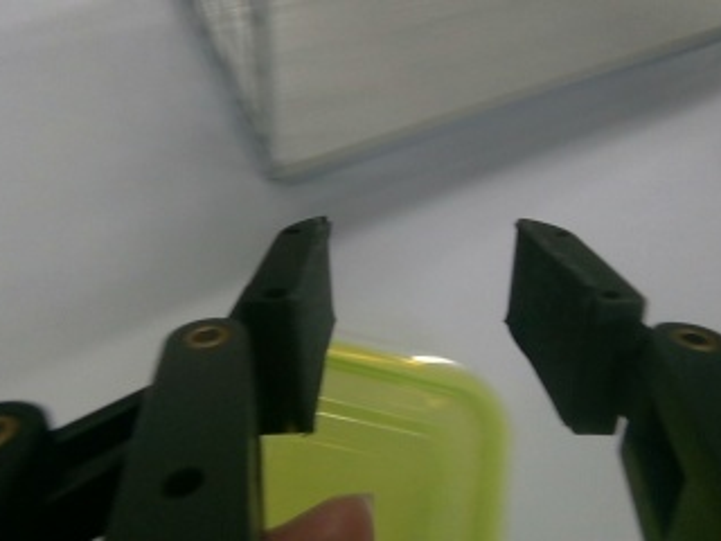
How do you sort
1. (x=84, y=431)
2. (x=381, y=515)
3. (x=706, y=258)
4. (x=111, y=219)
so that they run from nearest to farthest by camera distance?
(x=84, y=431), (x=381, y=515), (x=111, y=219), (x=706, y=258)

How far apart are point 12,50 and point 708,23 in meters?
0.452

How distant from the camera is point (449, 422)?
0.222m

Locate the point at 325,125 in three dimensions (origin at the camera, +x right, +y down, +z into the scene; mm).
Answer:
(-18, -77, 262)

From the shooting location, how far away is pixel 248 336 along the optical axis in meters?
0.079

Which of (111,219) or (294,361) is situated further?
(111,219)

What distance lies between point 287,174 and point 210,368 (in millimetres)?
195

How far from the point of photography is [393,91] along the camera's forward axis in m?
0.277

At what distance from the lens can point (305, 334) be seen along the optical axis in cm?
8.6

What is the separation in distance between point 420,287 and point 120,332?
0.138 m

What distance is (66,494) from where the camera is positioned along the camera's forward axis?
0.209 feet

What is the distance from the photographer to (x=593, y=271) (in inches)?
3.28

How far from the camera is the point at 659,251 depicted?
27.8 centimetres

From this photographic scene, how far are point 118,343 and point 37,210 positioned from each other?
77 mm

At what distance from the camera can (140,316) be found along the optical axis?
22.1 centimetres

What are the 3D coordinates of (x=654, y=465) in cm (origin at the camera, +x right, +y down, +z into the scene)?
(4.2, 2.8, 6.7)

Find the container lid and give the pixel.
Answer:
(408, 440)

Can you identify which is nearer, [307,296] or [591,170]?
[307,296]
